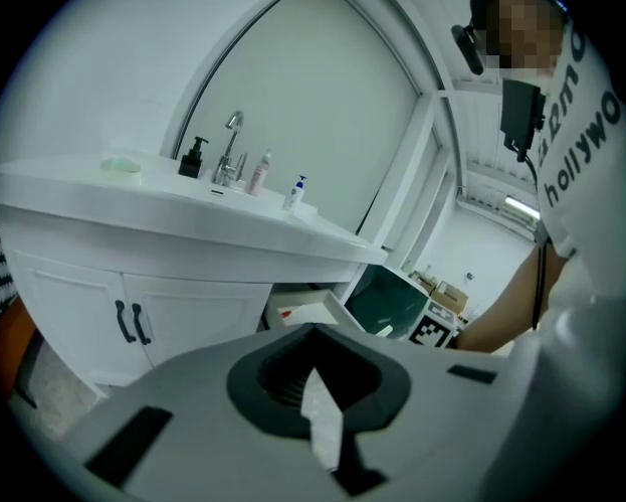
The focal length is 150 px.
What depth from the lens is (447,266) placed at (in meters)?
2.997

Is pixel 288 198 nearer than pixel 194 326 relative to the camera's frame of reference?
No

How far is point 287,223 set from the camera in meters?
0.240

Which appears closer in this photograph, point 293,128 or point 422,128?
point 293,128

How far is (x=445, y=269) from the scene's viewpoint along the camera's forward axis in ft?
9.909

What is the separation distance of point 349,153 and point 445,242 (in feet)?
12.142

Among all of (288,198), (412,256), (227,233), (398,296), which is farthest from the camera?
(412,256)

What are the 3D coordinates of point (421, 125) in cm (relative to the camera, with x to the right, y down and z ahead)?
(111.5, -130.3, 108.4)

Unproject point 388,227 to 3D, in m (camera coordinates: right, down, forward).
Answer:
(0.785, -0.241, 1.469)

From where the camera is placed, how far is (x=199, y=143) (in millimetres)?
382

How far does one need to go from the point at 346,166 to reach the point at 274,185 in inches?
23.36

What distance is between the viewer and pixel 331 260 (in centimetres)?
40.2

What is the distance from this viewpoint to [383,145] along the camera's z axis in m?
1.160

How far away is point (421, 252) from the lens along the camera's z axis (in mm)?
2537

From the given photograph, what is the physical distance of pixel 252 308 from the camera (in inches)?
13.29

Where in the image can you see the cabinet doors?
(146, 314)

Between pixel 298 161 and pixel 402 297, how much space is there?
1.083m

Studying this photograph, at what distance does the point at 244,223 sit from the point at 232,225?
0.055ft
